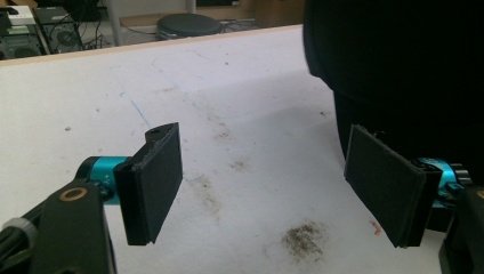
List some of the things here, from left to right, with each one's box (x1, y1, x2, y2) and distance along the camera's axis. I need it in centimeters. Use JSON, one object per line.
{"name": "large black object", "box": [0, 123, 183, 274], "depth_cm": 6.0}
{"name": "computer tower", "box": [0, 15, 46, 61], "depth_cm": 106.6}
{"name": "computer tower", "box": [33, 7, 83, 54], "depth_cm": 128.7}
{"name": "black round stool", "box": [156, 14, 221, 40], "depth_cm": 112.5}

